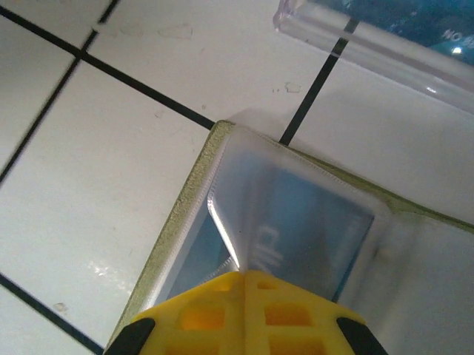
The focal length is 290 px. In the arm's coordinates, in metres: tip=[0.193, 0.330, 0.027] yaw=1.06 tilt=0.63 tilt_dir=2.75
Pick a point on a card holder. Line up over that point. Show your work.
Card holder: at (189, 200)
Going straight down, the gripper lands at: (247, 278)
Error right in the image ~ -0.022 m
Error up in the image ~ 0.030 m
Image right, in the arm's axes = (cos(yaw), sin(yaw)) = (cos(1.06), sin(1.06)) = (0.489, 0.872)
Image up, in the arm's axes = (-sin(yaw), cos(yaw)) = (-0.872, 0.489)
Move = error right * image right + error up * image up = -0.022 * (0.489, 0.872) + 0.030 * (-0.872, 0.489) = (-0.037, -0.005) m
New position = tip + move = (0.193, 0.330) + (-0.037, -0.005) = (0.156, 0.325) m
Distance to move = sqrt((-0.037)**2 + (-0.005)**2) = 0.037 m
Lined up before the move (within 0.02 m)? 0.037 >= 0.02, so no
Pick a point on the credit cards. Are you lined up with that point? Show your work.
Credit cards: at (311, 222)
Going straight down, the gripper lands at: (247, 278)
Error right in the image ~ 0.024 m
Error up in the image ~ 0.020 m
Image right, in the arm's axes = (cos(yaw), sin(yaw)) = (cos(1.06), sin(1.06)) = (0.489, 0.872)
Image up, in the arm's axes = (-sin(yaw), cos(yaw)) = (-0.872, 0.489)
Move = error right * image right + error up * image up = 0.024 * (0.489, 0.872) + 0.020 * (-0.872, 0.489) = (-0.006, 0.031) m
New position = tip + move = (0.193, 0.330) + (-0.006, 0.031) = (0.187, 0.361) m
Distance to move = sqrt((-0.006)**2 + 0.031**2) = 0.032 m
Lined up (within 0.02 m)? 0.032 >= 0.02, so no
